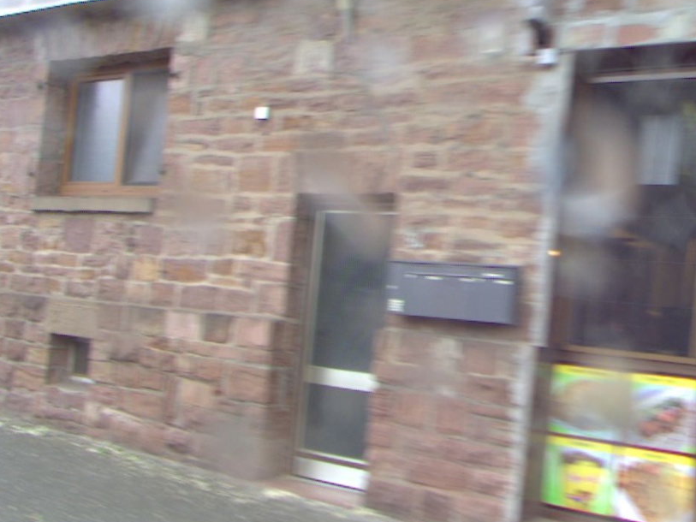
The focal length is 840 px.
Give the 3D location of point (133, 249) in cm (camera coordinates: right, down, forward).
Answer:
(-174, -7, 762)

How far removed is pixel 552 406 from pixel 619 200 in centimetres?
131

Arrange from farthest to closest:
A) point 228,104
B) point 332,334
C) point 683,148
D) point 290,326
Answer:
point 332,334 > point 228,104 > point 290,326 > point 683,148

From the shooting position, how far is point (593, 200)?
5.14 metres

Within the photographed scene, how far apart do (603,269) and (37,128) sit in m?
5.64

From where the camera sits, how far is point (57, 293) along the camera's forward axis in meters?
8.27

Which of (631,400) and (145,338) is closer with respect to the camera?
(631,400)

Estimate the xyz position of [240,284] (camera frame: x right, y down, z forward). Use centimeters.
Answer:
(-79, 18, 677)

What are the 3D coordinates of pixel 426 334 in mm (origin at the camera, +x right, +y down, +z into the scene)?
(524, 465, 5625)

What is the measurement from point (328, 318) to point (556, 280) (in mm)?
2764

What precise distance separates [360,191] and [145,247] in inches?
88.0

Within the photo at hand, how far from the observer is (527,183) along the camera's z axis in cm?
522

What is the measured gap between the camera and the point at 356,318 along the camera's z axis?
7.85 meters

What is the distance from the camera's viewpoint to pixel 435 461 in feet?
17.4

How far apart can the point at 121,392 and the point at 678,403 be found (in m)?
4.62

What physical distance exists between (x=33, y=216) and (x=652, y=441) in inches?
242

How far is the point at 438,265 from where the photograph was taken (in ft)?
17.8

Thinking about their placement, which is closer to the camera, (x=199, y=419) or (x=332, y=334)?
(x=199, y=419)

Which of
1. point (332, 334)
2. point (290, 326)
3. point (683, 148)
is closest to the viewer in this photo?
point (683, 148)

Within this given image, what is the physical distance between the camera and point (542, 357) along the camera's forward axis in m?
5.11

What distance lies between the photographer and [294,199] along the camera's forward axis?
6.52 metres

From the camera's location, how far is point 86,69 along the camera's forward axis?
8633 millimetres

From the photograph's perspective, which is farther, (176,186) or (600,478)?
(176,186)
